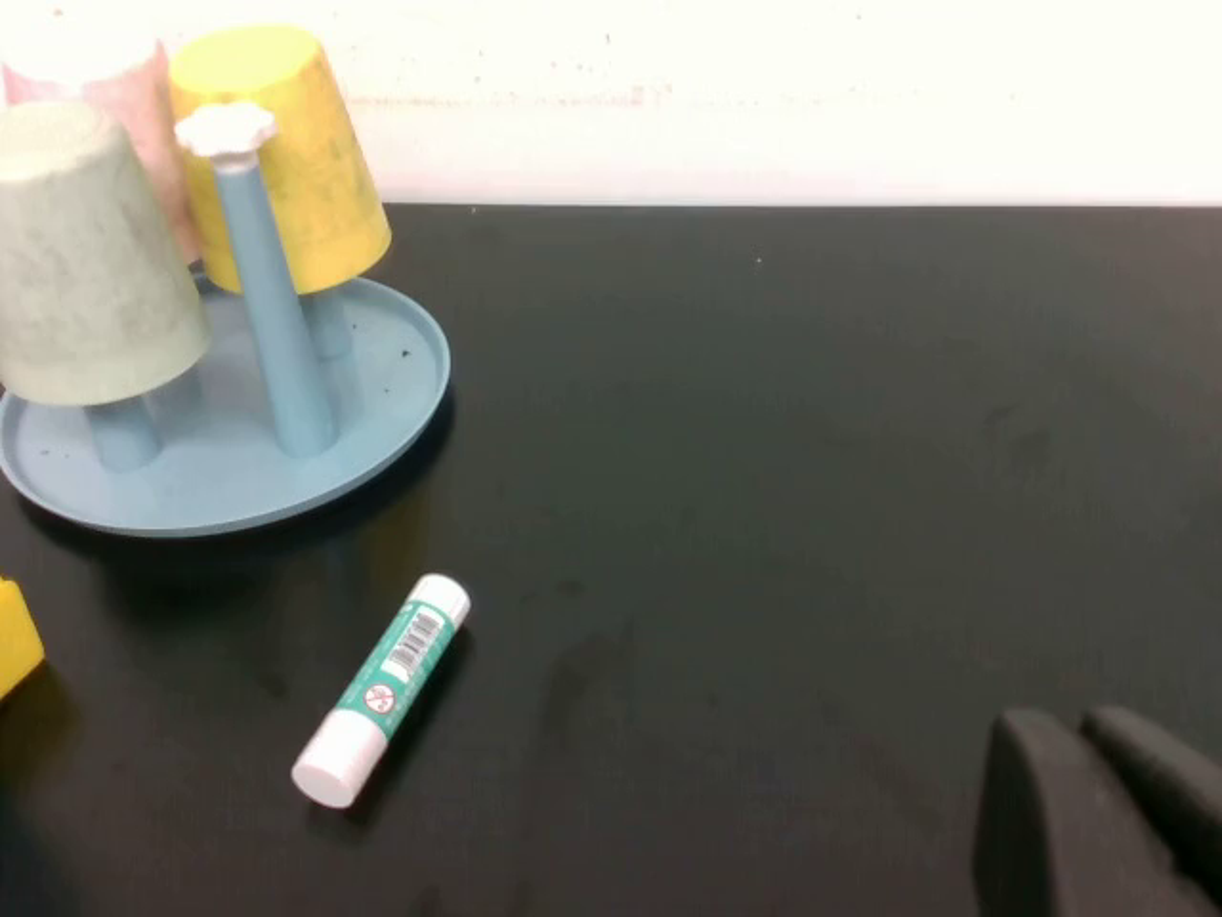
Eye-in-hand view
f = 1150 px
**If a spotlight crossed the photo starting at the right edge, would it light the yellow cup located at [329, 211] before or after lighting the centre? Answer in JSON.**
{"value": "after"}

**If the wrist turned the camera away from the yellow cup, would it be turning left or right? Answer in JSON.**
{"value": "right"}

